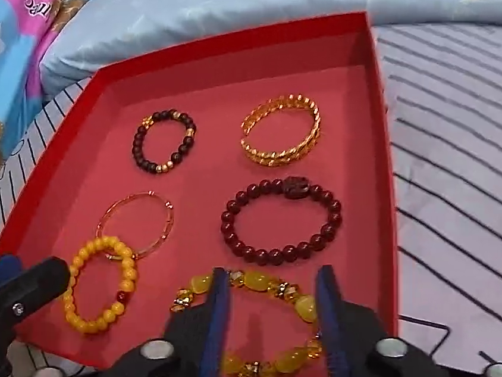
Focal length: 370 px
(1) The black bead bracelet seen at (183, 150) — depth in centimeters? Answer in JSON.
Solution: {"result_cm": 25.9}
